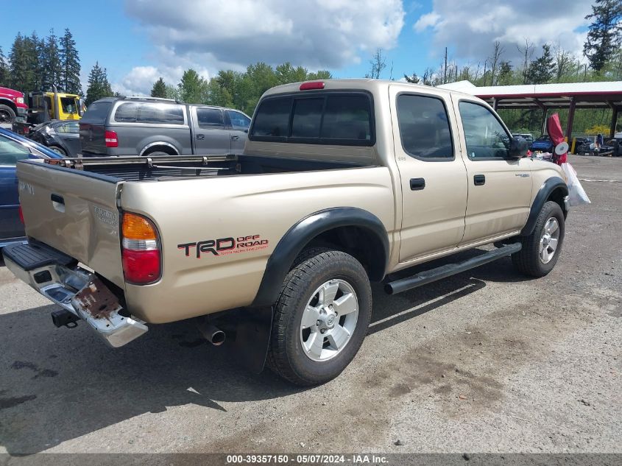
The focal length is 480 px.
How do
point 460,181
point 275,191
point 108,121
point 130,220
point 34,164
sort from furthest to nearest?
point 108,121 > point 460,181 > point 34,164 > point 275,191 > point 130,220

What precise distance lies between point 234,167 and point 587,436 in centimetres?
373

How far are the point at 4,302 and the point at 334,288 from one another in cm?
339

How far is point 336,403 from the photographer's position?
9.96ft

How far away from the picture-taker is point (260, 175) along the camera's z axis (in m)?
2.78

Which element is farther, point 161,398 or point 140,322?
point 161,398

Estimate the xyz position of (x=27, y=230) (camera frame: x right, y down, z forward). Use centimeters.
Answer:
(-213, -2, 360)

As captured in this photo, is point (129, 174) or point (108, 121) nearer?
point (129, 174)

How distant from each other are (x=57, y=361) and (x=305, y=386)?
1855 millimetres

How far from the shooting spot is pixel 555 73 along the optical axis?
70.5m

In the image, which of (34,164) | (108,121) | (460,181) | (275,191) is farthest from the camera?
(108,121)

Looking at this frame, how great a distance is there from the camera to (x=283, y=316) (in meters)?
2.89

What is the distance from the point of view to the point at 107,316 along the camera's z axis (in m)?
2.56

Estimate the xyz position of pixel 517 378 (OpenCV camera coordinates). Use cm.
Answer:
(145, 102, 336)

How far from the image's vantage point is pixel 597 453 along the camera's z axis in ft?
8.51

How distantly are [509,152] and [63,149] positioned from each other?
14.9 m

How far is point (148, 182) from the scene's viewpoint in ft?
7.78

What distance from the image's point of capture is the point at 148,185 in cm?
235

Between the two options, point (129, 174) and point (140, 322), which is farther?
point (129, 174)

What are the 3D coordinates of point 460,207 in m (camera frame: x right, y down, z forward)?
(1.30, -0.22, 4.16)

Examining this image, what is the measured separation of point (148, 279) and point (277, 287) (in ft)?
2.47

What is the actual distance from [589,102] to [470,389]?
4468cm

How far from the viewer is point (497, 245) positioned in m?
5.52
